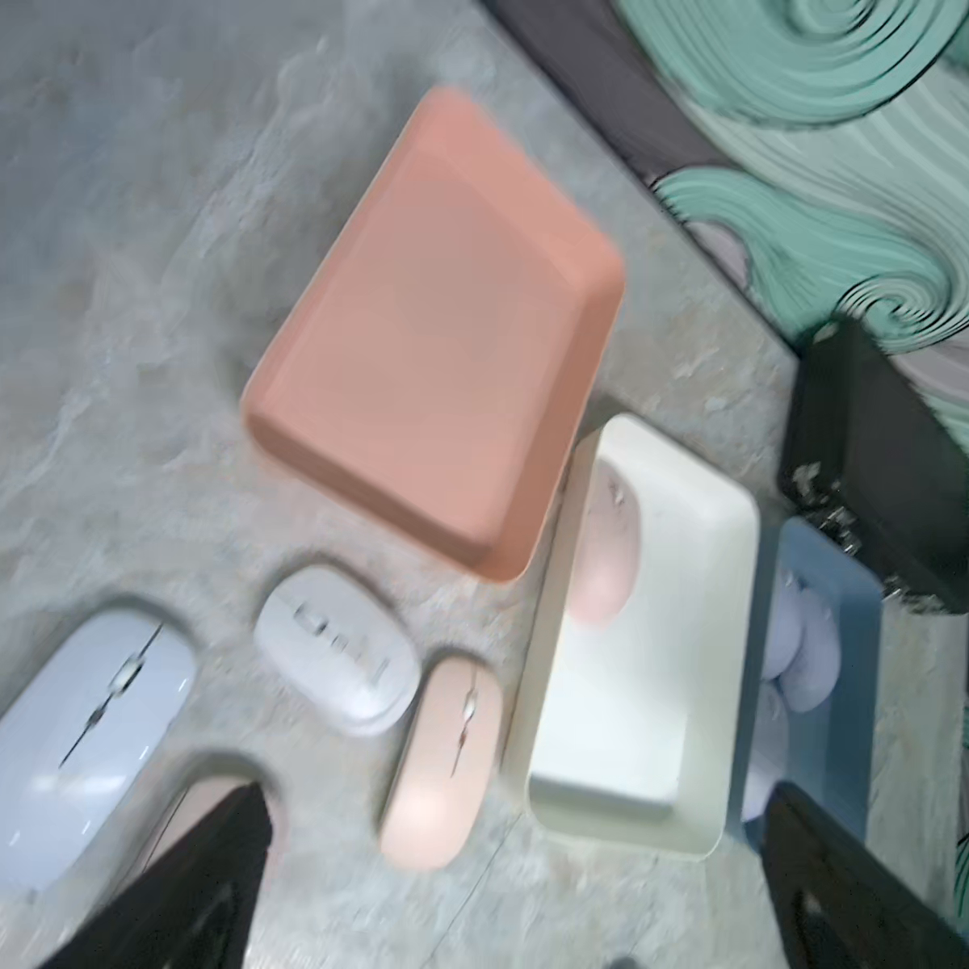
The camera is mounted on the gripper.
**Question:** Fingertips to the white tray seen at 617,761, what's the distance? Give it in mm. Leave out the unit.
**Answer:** 354

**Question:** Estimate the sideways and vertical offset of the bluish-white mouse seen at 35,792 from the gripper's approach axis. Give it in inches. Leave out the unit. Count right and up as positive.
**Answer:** -7.7, -4.5

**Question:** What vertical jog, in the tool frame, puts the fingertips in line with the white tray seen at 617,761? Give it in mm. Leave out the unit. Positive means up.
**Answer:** -267

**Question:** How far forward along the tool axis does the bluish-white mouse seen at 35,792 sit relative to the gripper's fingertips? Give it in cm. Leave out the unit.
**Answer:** 8.4

